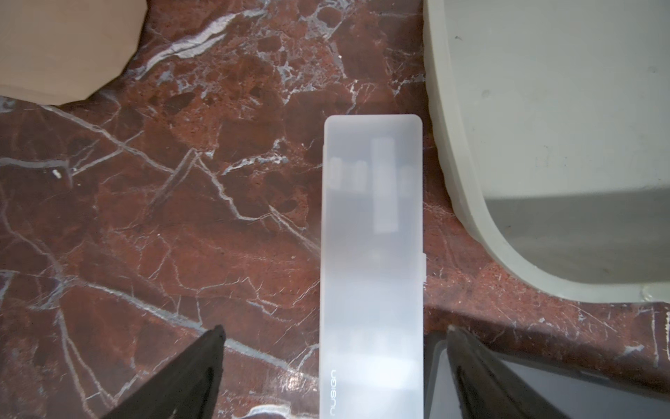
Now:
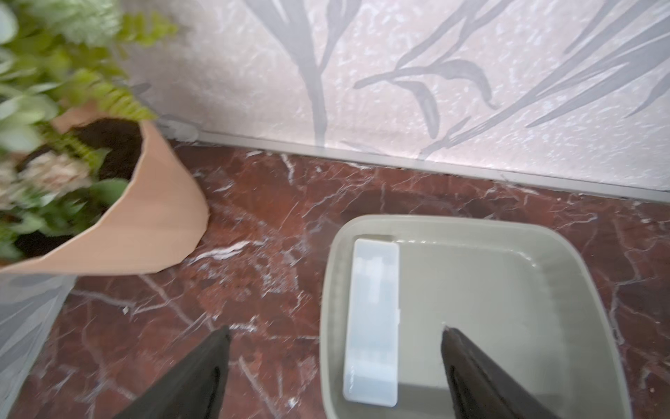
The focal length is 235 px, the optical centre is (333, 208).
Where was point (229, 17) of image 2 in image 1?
out of view
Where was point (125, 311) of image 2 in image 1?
[57, 175]
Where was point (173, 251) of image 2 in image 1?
[73, 16]
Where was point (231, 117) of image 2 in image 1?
out of view
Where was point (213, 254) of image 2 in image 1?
[175, 50]
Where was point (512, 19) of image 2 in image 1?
out of view
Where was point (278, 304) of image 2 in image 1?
[318, 110]
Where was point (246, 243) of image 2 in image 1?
[230, 18]
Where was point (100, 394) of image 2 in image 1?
[64, 295]
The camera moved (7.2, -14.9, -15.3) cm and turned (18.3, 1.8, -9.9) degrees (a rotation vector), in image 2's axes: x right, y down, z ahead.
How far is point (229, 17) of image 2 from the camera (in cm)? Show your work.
Match in image 1: out of view, so can't triangulate
Estimated depth ≈ 28.8 cm
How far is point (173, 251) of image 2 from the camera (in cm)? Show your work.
Match in image 1: (73, 16)
Lens distortion: small, but non-square pixels can throw off triangulation
Estimated depth ≈ 33.4 cm
